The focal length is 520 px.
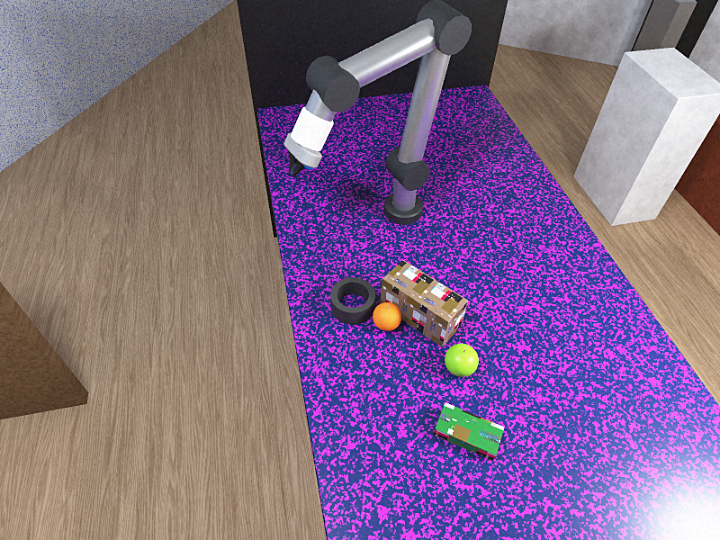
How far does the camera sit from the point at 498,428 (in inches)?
40.57

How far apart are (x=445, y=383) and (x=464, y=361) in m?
0.07

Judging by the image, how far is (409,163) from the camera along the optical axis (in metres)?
1.32

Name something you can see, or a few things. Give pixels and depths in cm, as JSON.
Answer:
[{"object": "box", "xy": [469, 431], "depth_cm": 102.6}]

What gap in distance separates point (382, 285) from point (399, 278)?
4.3cm

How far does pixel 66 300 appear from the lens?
6.774ft

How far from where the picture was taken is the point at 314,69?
1080mm

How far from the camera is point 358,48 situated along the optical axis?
5.716 feet

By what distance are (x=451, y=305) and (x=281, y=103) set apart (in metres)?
1.07

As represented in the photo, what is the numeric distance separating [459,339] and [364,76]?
0.62 m

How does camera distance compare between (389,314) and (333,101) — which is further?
(389,314)

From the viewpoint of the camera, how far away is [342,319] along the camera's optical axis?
1219mm

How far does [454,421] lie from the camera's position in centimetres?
103.9

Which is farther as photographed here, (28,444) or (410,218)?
(28,444)

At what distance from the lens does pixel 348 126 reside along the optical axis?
1.76 meters

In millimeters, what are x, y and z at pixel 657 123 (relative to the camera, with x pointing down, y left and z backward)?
(-570, -1159, -2019)

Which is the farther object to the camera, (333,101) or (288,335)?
(288,335)

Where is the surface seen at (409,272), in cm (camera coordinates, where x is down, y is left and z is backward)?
(0.5, -11.4, -120.5)
